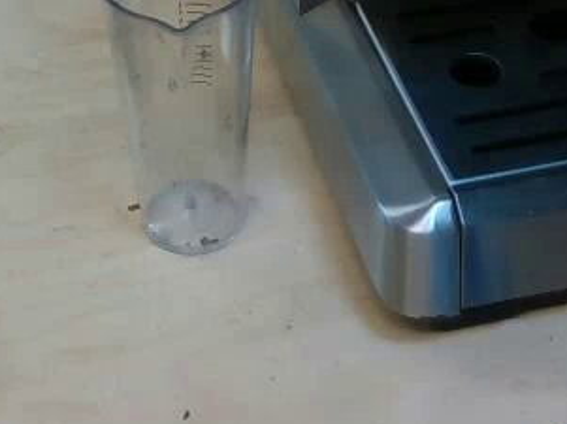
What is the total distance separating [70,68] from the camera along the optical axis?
524mm

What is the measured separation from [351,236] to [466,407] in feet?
0.288

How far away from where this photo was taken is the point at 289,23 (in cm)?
47.4

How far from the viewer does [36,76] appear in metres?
0.520

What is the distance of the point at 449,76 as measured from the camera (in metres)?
0.430

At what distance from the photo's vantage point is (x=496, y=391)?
401mm

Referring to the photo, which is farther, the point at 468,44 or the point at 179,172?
the point at 468,44

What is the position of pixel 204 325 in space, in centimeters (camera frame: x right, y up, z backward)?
(-2.9, -4.2, -42.0)

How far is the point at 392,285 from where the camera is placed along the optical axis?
398 mm

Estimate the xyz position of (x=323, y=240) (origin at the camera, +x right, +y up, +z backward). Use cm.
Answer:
(1.5, -1.1, -45.0)

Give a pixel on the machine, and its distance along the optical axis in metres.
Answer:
[441,174], 0.394 metres

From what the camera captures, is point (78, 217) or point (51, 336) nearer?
point (51, 336)

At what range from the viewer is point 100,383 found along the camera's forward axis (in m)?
0.400

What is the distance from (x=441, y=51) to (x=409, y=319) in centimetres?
10.1

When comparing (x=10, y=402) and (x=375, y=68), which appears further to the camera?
(x=375, y=68)

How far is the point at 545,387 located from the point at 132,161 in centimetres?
16.8

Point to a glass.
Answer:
[183, 83]

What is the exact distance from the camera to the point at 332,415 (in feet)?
1.288

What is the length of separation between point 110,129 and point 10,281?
0.093 m
